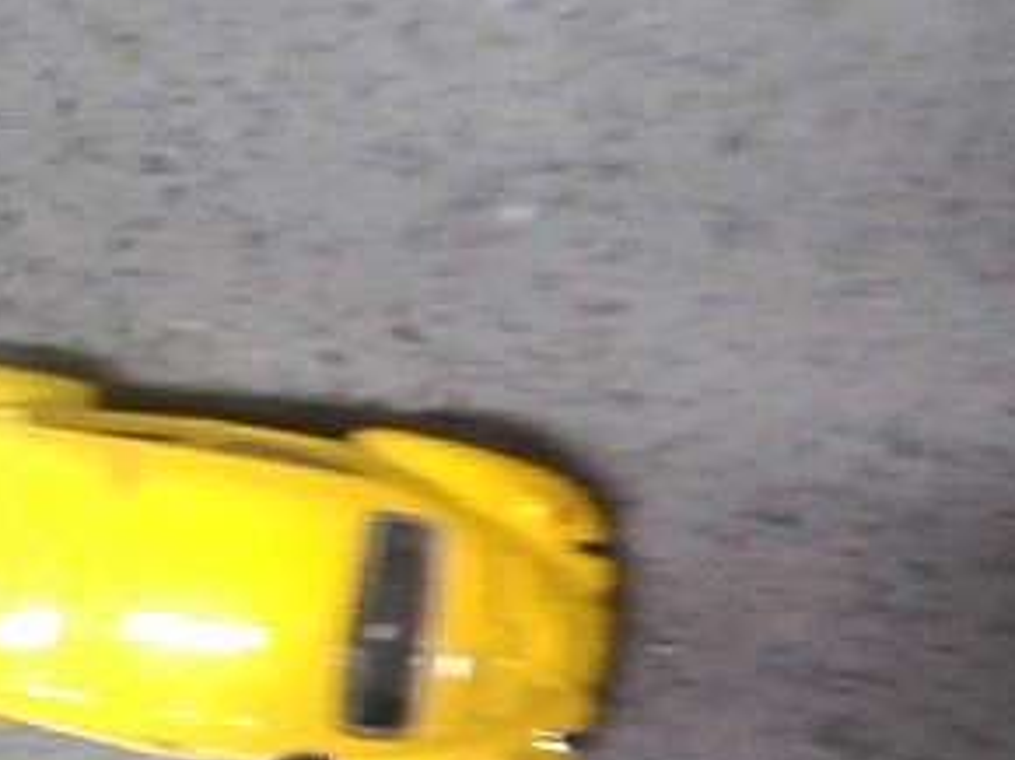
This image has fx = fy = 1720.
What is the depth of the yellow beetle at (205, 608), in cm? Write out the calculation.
Real span ≈ 4.1 cm
Edge pixels: (180, 756), (237, 425)
Span in pixels = √((237 - 180)² + (756 - 425)²) = 336 px
Depth = focal length · real span / span in pixels = 1720 · 4.1 / 336 = 21.0 cm
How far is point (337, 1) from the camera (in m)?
0.248
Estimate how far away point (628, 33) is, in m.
0.242
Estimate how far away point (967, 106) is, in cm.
23.5
